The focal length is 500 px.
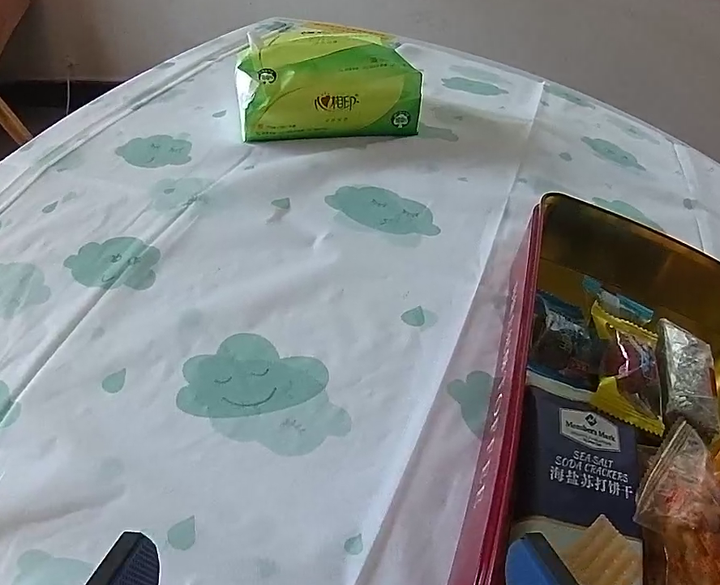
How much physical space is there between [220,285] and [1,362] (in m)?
0.13

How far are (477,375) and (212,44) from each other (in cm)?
52.8

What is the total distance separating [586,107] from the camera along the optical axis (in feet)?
1.67

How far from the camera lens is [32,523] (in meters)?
0.16

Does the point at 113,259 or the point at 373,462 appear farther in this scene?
the point at 113,259

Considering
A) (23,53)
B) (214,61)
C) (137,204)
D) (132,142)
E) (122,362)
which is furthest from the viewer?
(23,53)

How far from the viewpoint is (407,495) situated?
0.18 metres

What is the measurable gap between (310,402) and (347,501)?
48 millimetres

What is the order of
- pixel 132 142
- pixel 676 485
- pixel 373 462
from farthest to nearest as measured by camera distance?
pixel 132 142
pixel 373 462
pixel 676 485

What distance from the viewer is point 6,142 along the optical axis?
1.67 metres

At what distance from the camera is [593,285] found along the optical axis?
245 millimetres

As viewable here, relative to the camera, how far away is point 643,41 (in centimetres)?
92.6

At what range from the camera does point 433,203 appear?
32.3 cm

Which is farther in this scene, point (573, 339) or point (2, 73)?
point (2, 73)

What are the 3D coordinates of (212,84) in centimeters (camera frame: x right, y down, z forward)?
(-13.9, -21.1, 45.0)

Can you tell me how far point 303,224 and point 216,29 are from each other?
55.40 inches

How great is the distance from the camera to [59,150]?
0.36 metres

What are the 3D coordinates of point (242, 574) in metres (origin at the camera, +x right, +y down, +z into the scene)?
(-0.043, 0.101, 0.156)

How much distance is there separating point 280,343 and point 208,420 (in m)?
0.05

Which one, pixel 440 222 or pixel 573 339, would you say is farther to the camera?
pixel 440 222

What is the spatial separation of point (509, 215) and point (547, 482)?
20.5 cm

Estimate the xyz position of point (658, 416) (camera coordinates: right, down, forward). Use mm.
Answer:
(134, 48, 189)

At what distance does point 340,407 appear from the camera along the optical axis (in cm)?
21.1
